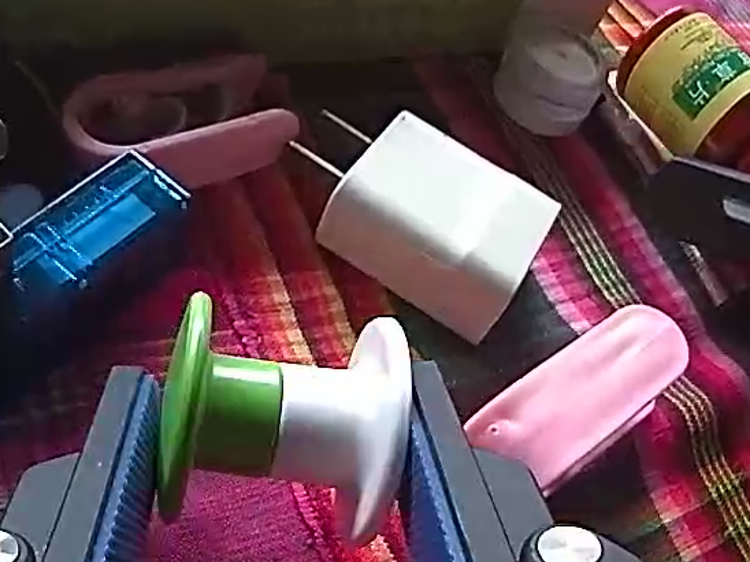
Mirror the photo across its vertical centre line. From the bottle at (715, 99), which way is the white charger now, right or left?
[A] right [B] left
[A] right
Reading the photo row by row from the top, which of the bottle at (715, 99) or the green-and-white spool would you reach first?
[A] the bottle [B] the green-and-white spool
[A] the bottle
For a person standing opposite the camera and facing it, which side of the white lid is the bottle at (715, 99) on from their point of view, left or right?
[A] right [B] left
[B] left
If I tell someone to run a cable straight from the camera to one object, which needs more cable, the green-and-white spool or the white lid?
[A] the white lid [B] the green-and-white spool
[A] the white lid
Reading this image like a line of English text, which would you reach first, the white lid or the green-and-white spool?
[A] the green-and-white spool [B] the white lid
[A] the green-and-white spool
